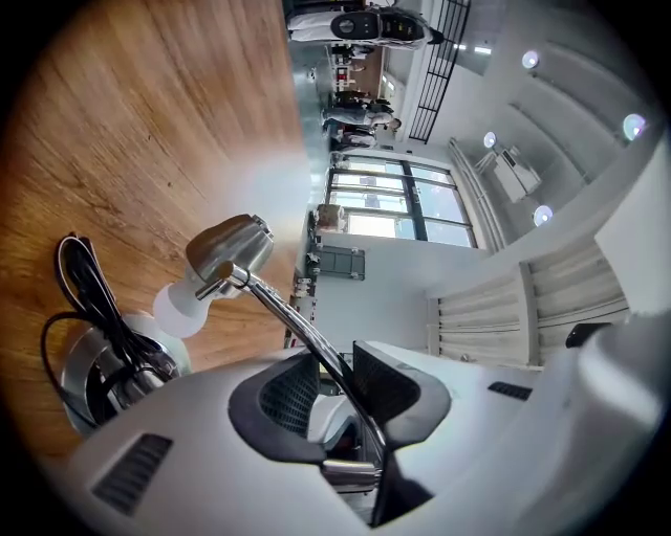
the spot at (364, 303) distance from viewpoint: 2.91 m
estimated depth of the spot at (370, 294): 2.96 m
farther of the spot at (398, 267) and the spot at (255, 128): the spot at (398, 267)
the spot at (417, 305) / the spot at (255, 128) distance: 3.36 m
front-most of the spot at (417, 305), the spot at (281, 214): the spot at (281, 214)
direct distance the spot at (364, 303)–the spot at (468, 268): 1.81 m
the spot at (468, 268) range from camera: 1.81 m
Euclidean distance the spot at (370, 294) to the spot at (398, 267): 0.85 m
